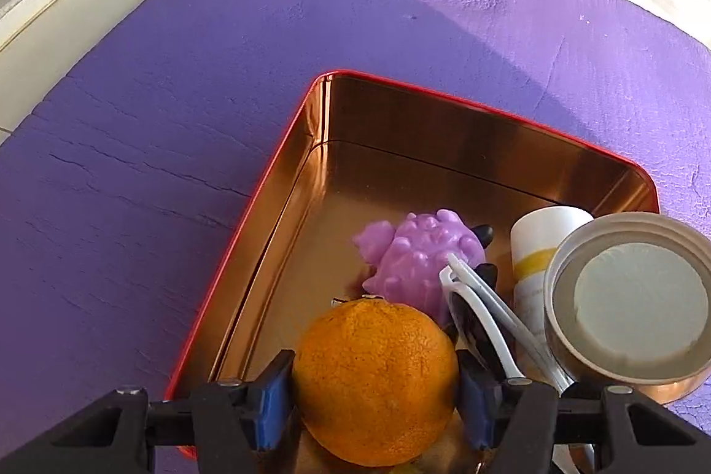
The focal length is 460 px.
Prompt: Is the orange fruit @ (x=374, y=376) skinnier than 4 in? (yes/no)
Response: yes

Prompt: Tell me the move, in the camera's own directions (left/right, up/down, forward/back), that brings the orange fruit @ (x=374, y=376) to where the purple toy @ (x=408, y=257) is.
Response: right 0.5 in / up 1.2 in / forward 2.4 in

